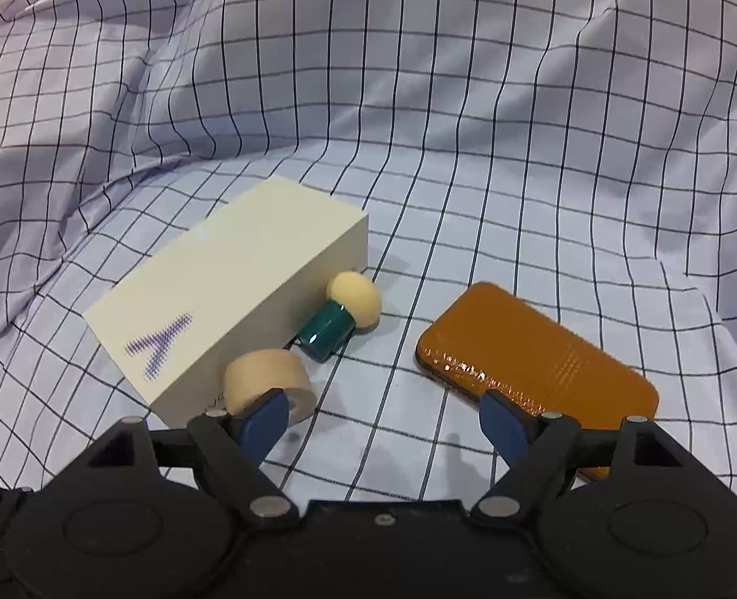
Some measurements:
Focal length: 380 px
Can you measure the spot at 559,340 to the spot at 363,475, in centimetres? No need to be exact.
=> 14cm.
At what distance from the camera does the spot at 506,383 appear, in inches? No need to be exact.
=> 8in.
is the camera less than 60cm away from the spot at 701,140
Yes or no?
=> Yes.
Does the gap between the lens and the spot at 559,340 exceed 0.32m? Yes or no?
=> No.
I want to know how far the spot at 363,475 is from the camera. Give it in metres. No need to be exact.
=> 0.19m.
